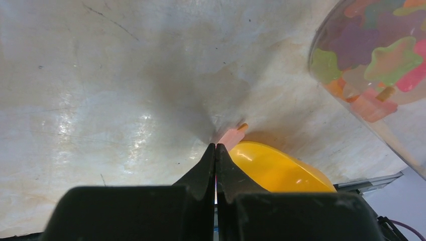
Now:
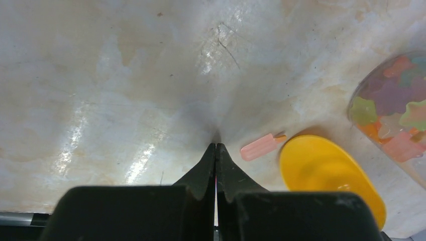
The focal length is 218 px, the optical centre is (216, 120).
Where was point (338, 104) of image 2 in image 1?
[295, 62]
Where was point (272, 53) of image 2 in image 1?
[178, 11]
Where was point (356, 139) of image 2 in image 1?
[327, 97]
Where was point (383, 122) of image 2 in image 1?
[346, 79]
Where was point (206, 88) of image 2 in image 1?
[103, 74]
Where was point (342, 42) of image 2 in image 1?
out of view
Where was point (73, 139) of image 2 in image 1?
out of view
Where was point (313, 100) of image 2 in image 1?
[260, 62]
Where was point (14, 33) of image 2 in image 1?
out of view
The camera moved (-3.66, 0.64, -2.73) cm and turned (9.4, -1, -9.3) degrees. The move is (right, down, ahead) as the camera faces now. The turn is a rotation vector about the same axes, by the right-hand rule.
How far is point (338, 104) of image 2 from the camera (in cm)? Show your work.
Same point in image 1: (295, 62)
Lens distortion: small
Corrected for the turn = (295, 62) rotated by (-9.4, 1, 9.3) degrees = (303, 112)
Shift in x = 303 - 338 = -35 px
Pixels from centre = 303 - 216 = 87 px
Depth = (focal length * move right - pixels from centre * move ahead) / shift = (218 * (-3.66) - 87 * (-2.73)) / (-35) = (-797.88 - (-237.51)) / (-35) = -560.37 / (-35) = 16.0 cm
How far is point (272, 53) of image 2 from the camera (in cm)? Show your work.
Same point in image 1: (178, 11)
Lens distortion: small
Corrected for the turn = (178, 11) rotated by (-9.4, 1, 9.3) degrees = (198, 49)
Shift in x = 198 - 272 = -74 px
Pixels from centre = 198 - 216 = -18 px
Depth = (focal length * move right - pixels from centre * move ahead) / shift = (218 * (-3.66) - (-18) * (-2.73)) / (-74) = (-797.88 - 49.14) / (-74) = -847.02 / (-74) = 11.4 cm
